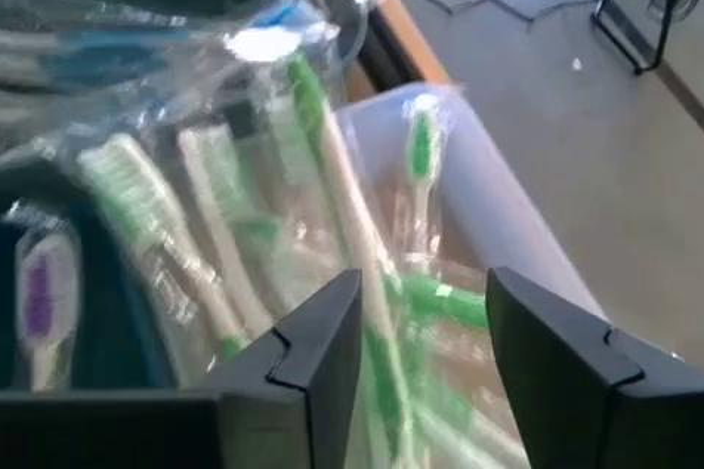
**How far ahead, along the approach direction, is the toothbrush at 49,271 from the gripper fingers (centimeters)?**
The toothbrush at 49,271: 1.8 centimeters.

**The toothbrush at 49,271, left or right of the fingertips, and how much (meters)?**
0.102 meters left.

